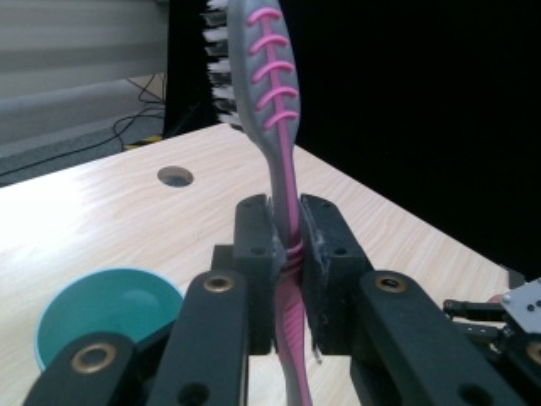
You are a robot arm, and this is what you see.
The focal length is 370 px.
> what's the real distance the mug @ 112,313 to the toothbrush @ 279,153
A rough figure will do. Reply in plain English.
The direct distance between the mug @ 112,313 and the toothbrush @ 279,153 works out to 22cm.
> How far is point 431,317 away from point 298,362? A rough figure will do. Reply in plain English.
The Euclidean distance from point 431,317 to point 298,362 measures 5cm.
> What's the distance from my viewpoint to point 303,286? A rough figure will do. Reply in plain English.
From the lens, point 303,286 is about 9cm away.
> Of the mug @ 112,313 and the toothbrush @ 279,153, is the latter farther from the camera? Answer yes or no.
no
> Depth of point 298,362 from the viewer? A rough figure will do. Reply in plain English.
The scene depth at point 298,362 is 10cm.
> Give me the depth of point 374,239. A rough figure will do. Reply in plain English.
As far as I can tell, point 374,239 is 51cm from the camera.
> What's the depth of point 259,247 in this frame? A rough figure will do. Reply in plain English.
As far as I can tell, point 259,247 is 8cm from the camera.
